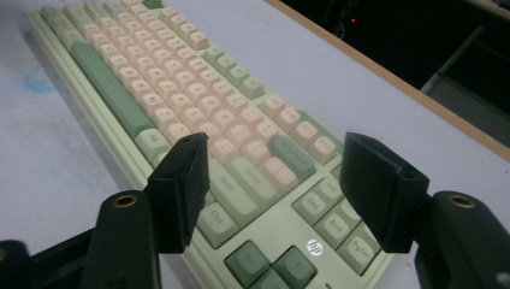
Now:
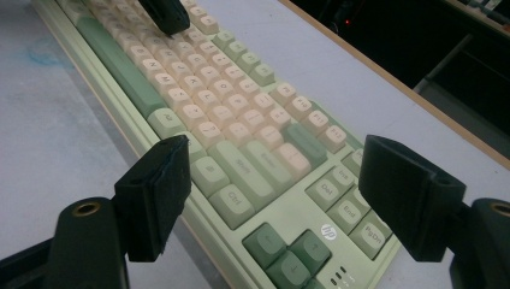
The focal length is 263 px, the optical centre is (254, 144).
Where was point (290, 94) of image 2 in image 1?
[278, 106]
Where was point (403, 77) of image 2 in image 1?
[411, 75]
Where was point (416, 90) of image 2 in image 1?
[426, 87]
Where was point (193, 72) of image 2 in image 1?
[181, 90]
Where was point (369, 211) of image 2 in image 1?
[358, 224]
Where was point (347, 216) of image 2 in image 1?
[333, 230]
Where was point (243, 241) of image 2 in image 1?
[225, 260]
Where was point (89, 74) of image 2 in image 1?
[81, 98]
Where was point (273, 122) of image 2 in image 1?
[260, 136]
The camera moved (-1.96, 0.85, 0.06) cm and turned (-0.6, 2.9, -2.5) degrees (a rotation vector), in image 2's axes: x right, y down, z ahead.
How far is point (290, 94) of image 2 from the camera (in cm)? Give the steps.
Same point in image 1: (278, 106)
Lens distortion: small
Without the rotation = (278, 106) rotated by (0.6, -2.9, 2.5) degrees = (266, 104)
Disparity in x = 266 - 290 = -24 px
Pixels from centre = 266 - 254 = 12 px
Depth = (focal length * move right - pixels from centre * move ahead) / disparity = (263 * (-1.96) - 12 * 0.06) / (-24) = (-515.48 - 0.72) / (-24) = -516.2 / (-24) = 21.5 cm
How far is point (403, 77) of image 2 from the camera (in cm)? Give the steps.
Same point in image 1: (411, 75)
Lens distortion: small
Without the rotation = (411, 75) rotated by (0.6, -2.9, 2.5) degrees = (397, 81)
Disparity in x = 397 - 403 = -6 px, too small to triangulate
Estimated depth ~ 155.7 cm
